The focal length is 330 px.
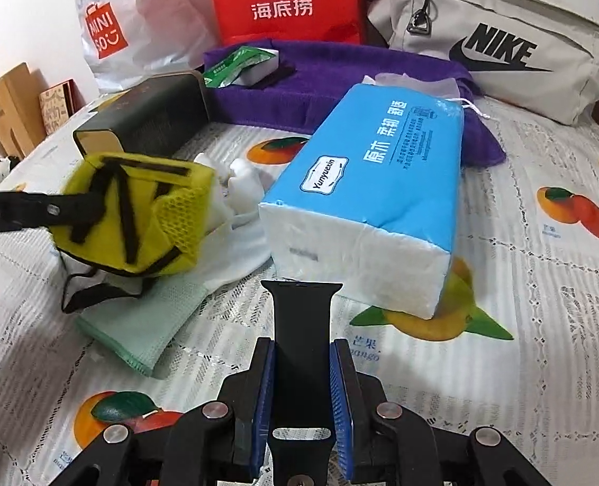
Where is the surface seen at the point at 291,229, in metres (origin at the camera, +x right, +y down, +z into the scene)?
(-0.004, -0.006, 0.148)

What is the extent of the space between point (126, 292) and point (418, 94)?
0.229m

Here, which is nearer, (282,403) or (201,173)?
(282,403)

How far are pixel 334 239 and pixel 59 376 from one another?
17.8 cm

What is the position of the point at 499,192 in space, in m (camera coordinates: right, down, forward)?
(0.155, -0.042, 0.217)

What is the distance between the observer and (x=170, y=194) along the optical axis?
16.9 cm

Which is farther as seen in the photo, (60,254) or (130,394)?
(60,254)

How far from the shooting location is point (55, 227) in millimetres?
161

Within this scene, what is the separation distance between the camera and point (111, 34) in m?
0.376

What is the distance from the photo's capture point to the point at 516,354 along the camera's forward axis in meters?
0.134

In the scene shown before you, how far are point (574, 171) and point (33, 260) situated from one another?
52.0 cm

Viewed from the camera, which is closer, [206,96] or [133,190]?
[133,190]

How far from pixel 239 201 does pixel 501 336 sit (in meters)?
0.184

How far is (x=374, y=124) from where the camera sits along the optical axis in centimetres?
17.6

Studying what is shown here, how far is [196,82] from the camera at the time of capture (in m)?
0.285

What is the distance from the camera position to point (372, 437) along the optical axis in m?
0.067

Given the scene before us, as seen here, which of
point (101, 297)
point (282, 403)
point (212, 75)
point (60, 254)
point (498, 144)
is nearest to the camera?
point (282, 403)

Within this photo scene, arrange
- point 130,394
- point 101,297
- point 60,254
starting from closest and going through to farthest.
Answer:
point 130,394
point 101,297
point 60,254

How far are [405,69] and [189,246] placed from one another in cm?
36.4

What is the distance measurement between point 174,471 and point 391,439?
0.050 meters

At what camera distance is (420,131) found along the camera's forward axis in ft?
0.552

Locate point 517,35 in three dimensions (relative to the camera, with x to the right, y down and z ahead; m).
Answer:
(0.270, -0.266, 0.277)

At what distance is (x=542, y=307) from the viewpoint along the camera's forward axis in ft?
0.490
